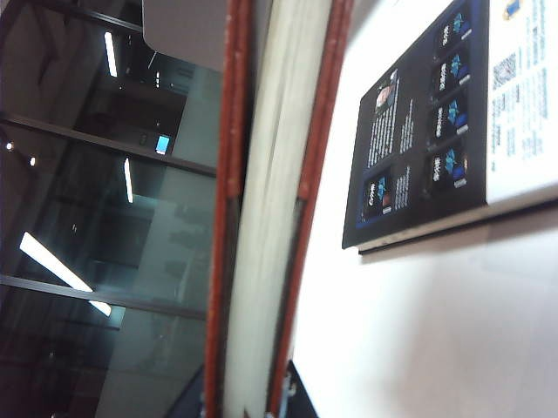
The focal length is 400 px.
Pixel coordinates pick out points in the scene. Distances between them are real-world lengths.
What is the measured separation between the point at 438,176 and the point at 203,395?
22.9cm

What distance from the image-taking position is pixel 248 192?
0.235 feet

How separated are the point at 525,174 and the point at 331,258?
0.301 m

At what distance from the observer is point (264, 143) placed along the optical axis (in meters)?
0.069

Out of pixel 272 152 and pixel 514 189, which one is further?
pixel 514 189

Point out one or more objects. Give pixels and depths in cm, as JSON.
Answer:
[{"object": "black book", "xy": [418, 131], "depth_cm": 30.5}, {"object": "red book", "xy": [275, 218], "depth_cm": 7.1}]

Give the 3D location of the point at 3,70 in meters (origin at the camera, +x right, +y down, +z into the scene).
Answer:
(-2.270, -1.118, 3.207)

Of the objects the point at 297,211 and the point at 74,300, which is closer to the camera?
the point at 297,211

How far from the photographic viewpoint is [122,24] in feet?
12.423

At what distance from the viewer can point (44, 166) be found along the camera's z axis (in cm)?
330.0

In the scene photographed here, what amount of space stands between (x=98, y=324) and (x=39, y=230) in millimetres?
885

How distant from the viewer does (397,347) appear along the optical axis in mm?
304

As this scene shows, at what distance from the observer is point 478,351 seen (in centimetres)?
22.6

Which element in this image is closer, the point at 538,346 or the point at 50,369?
the point at 538,346

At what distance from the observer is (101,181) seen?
10.913 feet

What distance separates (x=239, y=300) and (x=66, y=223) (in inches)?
140.67

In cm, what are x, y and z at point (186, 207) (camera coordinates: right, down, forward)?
(-82.6, -0.1, 334.5)

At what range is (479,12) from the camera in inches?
10.53
